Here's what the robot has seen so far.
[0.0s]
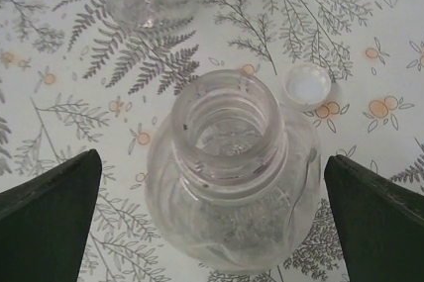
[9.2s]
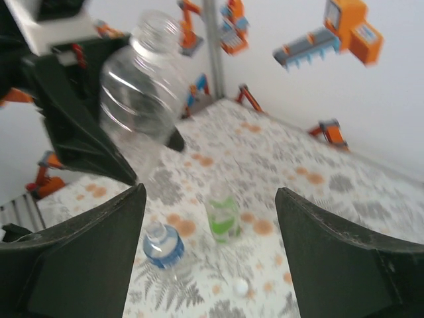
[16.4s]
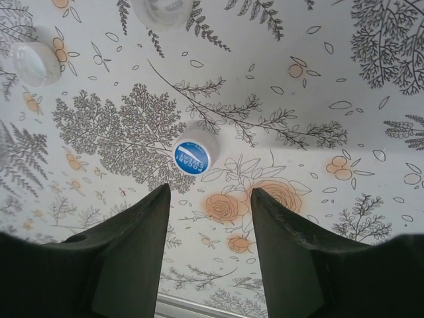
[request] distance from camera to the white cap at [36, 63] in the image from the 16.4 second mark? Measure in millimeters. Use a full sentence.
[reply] The depth of the white cap at [36, 63] in the image from the 16.4 second mark is 184 millimeters.
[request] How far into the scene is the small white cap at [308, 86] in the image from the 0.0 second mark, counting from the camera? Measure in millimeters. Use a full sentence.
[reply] Measured from the camera, the small white cap at [308, 86] in the image from the 0.0 second mark is 266 millimeters away.
